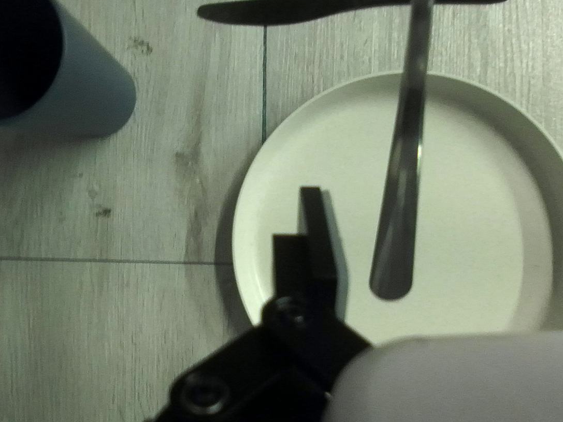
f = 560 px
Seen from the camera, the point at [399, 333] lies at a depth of 42.7 cm.
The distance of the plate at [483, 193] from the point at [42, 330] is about 37.0 cm.
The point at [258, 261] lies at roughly 43.2 cm from the camera.
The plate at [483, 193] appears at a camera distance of 42.2 cm.
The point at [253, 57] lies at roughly 44.2 cm from the camera.
